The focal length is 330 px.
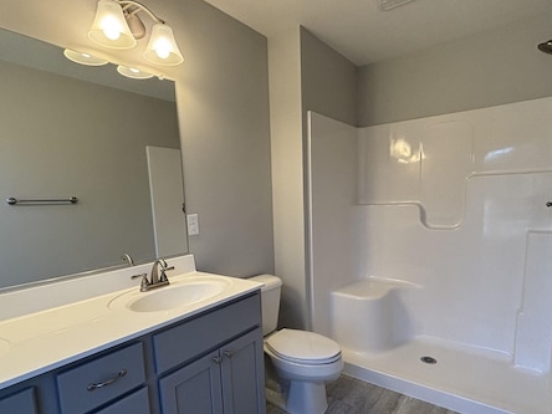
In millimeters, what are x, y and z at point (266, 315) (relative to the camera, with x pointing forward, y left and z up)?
(2007, 58, -683)

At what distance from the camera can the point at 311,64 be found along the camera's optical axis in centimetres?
230

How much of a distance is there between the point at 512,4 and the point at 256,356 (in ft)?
7.90

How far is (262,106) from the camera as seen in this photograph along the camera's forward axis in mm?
2292

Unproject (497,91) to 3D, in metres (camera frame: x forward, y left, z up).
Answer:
(2.30, -1.48, 0.76)

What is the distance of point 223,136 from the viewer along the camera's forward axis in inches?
79.5

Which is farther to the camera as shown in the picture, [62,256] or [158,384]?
[62,256]

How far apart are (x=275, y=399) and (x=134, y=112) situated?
71.8 inches

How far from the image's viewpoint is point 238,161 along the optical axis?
2109 millimetres

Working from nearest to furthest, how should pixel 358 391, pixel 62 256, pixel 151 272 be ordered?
1. pixel 62 256
2. pixel 151 272
3. pixel 358 391

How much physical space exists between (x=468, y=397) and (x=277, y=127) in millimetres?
2021

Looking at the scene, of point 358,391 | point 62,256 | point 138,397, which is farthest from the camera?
point 358,391

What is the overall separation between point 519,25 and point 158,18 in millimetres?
2172

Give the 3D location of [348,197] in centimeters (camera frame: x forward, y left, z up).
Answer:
(271, -59, 7)

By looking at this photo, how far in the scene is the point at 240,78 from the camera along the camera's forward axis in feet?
7.01

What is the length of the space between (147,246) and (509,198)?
7.51 feet

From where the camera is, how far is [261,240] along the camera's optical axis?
227 centimetres

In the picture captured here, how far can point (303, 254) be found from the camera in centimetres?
225

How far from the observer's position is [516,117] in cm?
221

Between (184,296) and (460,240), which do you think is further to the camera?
(460,240)

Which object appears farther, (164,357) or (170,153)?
(170,153)

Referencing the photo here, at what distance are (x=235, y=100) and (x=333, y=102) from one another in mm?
807

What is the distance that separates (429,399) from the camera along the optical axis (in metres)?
1.89
